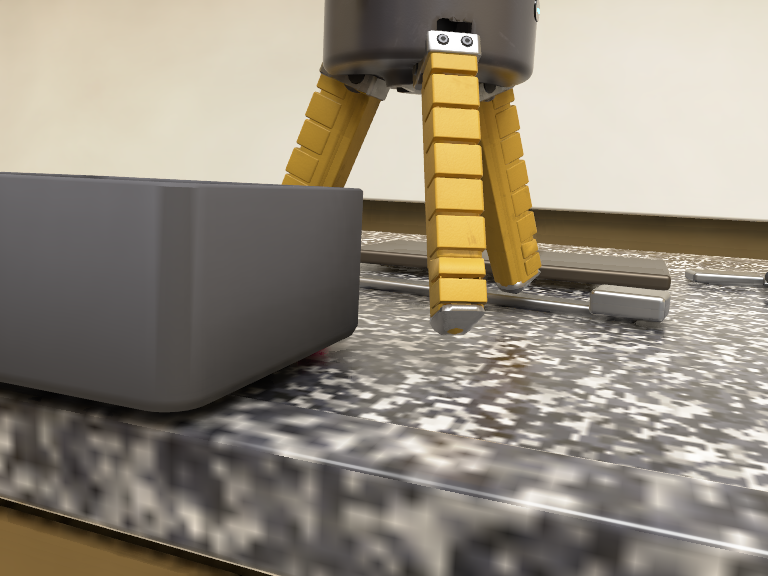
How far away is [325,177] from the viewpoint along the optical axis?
0.296 m

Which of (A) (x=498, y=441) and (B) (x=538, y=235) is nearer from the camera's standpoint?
(A) (x=498, y=441)

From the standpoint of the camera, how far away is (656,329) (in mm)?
315

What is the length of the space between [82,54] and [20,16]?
0.481 feet

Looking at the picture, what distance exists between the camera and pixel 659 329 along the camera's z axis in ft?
1.033

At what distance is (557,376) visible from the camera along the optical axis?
0.226 meters

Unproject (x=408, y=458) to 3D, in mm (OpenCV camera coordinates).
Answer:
(5, 38, 147)

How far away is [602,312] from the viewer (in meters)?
0.324

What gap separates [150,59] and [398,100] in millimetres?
416

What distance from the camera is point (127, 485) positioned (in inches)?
6.55

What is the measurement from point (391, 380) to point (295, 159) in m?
0.130

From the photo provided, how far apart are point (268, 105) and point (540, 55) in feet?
1.276

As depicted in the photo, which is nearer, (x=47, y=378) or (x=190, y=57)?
(x=47, y=378)

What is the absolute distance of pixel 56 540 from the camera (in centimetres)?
28.4

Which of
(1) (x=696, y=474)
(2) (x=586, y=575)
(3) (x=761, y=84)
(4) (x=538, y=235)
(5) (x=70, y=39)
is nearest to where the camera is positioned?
(2) (x=586, y=575)

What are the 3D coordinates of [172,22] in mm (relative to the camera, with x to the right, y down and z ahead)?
(-320, -401, 1004)

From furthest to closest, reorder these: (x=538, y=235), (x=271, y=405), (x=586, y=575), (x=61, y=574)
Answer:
(x=538, y=235)
(x=61, y=574)
(x=271, y=405)
(x=586, y=575)

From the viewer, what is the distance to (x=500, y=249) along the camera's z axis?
0.321 m

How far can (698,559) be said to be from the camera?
0.391 feet

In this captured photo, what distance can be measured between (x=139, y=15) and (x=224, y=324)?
3.341ft

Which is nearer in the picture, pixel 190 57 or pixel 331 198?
pixel 331 198

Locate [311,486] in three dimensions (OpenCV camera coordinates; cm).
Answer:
(-1.6, 4.4, 14.7)

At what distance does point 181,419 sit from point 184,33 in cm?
96.5
